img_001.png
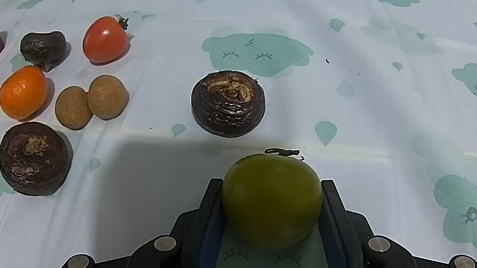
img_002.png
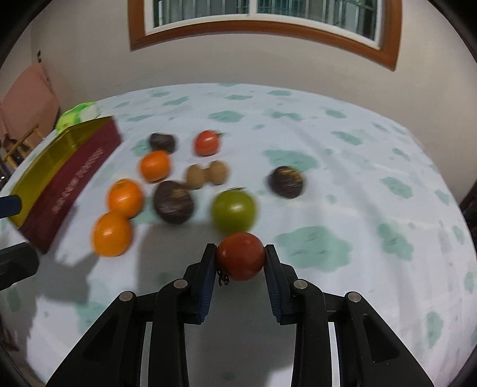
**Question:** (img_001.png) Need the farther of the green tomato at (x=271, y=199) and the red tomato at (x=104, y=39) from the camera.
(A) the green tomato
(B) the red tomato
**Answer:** B

